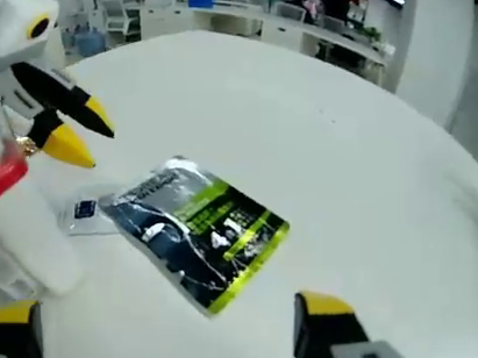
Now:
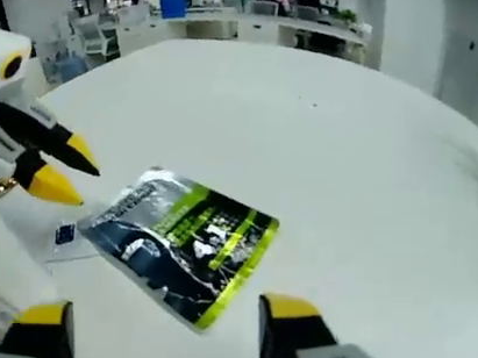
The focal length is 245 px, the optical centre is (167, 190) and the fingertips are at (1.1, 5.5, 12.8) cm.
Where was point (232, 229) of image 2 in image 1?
[246, 225]
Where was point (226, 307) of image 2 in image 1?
[235, 297]
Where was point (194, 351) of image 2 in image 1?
[204, 337]
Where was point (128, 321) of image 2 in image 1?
[144, 300]
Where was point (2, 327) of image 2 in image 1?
[16, 295]
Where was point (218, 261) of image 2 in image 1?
[231, 254]
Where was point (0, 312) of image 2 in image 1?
[16, 280]
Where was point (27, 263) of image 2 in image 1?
[54, 235]
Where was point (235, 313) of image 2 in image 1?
[244, 303]
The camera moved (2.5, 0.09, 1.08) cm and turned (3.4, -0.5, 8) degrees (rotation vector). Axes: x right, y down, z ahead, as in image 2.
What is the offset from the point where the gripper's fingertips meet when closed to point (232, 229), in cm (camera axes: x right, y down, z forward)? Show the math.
In image 1: (246, 225)
Lens distortion: too large to triangulate
Depth ~ 20.6 cm
Right of the camera ~ 5.7 cm
Down from the camera ~ 3.4 cm
From the fingertips = (right, down, depth) - fingertips = (5.7, 3.4, 20.6) - (1.1, 5.5, 12.8) = (4.6, -2.1, 7.8) cm
If I closed now, would that point be between the fingertips? no
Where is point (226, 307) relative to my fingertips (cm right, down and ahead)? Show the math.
In image 1: (235, 297)
Lens distortion: too large to triangulate
Depth ~ 15.8 cm
Right of the camera ~ 4.3 cm
Down from the camera ~ 8.4 cm
From the fingertips = (right, down, depth) - fingertips = (4.3, 8.4, 15.8) - (1.1, 5.5, 12.8) = (3.2, 2.9, 3.0) cm
If I closed now, would that point be between the fingertips? no
